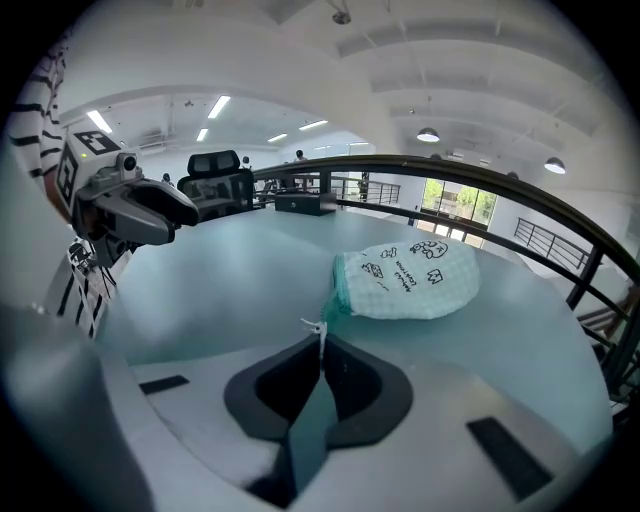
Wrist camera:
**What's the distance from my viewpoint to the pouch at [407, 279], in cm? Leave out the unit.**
17.0

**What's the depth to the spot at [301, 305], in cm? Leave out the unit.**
18.0

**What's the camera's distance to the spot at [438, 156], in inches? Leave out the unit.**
163.1

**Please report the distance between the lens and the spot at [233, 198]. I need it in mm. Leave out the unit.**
934

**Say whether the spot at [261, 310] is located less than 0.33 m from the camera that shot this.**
Yes

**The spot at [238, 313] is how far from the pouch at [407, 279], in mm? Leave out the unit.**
209

